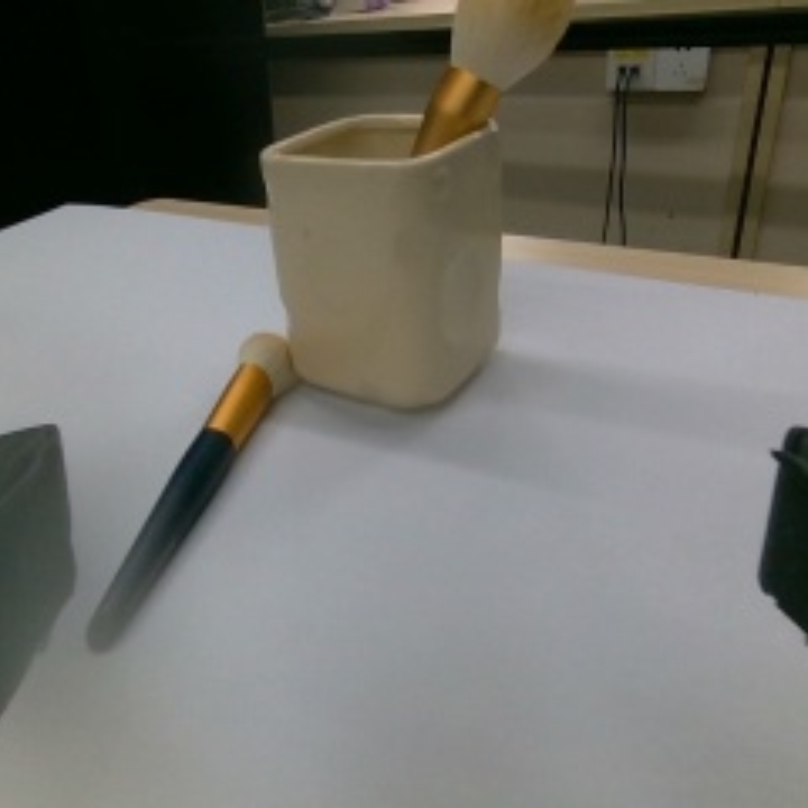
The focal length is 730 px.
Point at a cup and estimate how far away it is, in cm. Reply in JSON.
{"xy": [388, 230], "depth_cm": 27.0}
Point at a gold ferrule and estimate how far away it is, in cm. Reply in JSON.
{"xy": [466, 95], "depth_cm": 28.6}
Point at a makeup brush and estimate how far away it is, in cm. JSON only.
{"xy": [264, 378], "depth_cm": 32.7}
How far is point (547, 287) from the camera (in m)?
0.418
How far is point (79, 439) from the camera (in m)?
0.330
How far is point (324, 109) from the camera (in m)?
1.739
